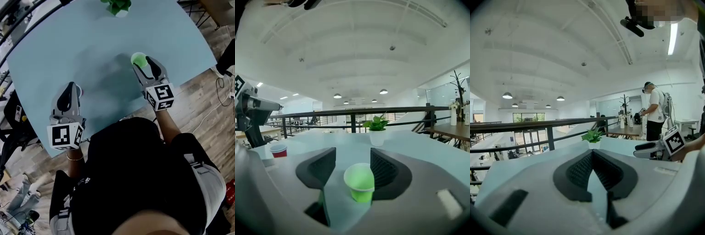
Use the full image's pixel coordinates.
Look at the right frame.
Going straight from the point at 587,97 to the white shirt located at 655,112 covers thirteen feet.
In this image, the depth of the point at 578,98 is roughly seventeen feet.
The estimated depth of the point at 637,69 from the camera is seven feet.
